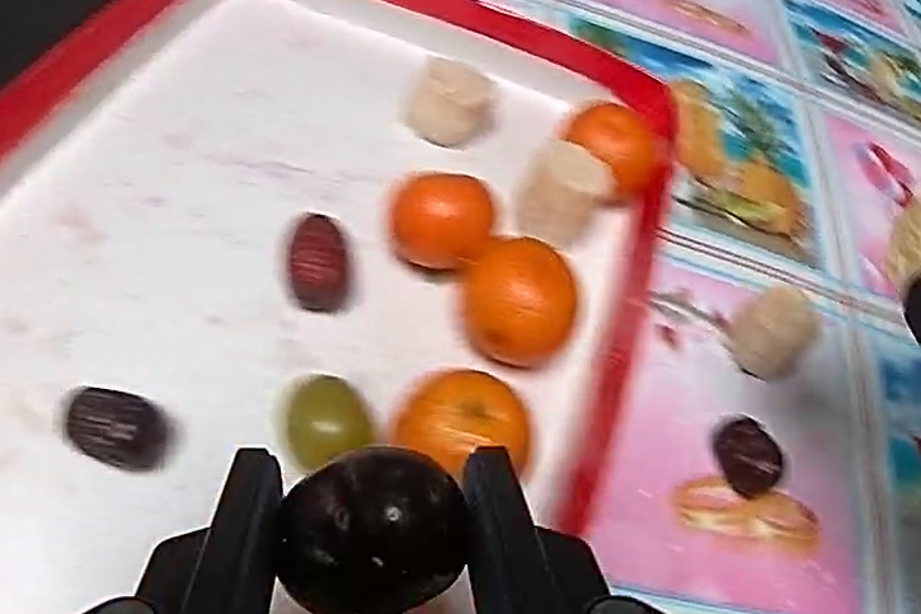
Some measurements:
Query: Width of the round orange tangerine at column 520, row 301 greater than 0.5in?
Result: Yes
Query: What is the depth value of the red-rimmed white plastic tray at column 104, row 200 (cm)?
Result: 24.6
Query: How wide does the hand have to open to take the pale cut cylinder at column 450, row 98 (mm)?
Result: 33
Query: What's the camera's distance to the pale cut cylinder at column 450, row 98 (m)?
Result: 0.271
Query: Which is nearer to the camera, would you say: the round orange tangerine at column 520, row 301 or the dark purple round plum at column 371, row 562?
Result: dark purple round plum
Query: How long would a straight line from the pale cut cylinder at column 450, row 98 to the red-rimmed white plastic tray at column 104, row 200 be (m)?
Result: 0.124
